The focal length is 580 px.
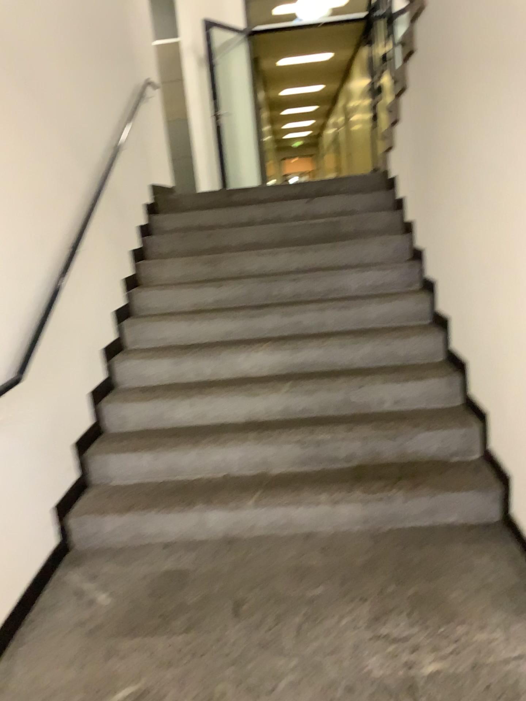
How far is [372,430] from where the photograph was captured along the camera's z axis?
2.91 metres

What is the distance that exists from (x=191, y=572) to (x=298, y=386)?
117 centimetres

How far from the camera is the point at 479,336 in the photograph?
2555mm

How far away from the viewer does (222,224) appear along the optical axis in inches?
181

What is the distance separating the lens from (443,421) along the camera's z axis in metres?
2.91

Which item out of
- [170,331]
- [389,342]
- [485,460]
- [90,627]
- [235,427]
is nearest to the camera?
[90,627]

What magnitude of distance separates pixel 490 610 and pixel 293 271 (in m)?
2.52

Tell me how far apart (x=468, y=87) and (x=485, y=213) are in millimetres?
549

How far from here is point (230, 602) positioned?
215 cm

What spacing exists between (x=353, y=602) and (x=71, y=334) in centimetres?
179

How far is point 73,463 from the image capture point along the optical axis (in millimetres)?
2795

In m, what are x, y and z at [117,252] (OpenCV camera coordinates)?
(-0.95, -0.60, 3.81)

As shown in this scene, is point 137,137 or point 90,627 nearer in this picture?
point 90,627

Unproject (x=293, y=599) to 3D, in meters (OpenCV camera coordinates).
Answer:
(0.12, 0.95, 2.13)

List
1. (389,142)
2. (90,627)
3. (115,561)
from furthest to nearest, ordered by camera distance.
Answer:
(389,142), (115,561), (90,627)

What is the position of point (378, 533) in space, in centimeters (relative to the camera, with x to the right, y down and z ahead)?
(50, 83, 250)

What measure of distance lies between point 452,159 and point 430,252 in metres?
0.73

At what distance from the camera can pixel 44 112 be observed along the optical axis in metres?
2.75

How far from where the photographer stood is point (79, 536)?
8.40 feet

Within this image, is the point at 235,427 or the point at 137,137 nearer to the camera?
the point at 235,427

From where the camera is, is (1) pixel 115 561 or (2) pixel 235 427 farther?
(2) pixel 235 427

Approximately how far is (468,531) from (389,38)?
3.21 meters

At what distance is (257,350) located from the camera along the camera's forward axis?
338 cm
